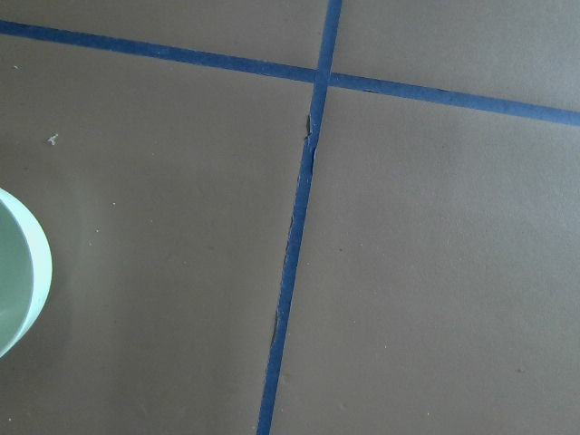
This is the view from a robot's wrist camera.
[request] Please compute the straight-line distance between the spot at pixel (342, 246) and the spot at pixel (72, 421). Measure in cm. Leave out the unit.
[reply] 25.1
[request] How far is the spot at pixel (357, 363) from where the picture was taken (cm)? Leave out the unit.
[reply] 31.9
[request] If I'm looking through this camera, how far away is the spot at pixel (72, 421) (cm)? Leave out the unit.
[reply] 32.5
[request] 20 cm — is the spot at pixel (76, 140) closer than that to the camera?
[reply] no
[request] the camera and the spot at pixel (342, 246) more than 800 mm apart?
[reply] no
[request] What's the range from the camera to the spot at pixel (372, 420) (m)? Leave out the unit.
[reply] 0.321
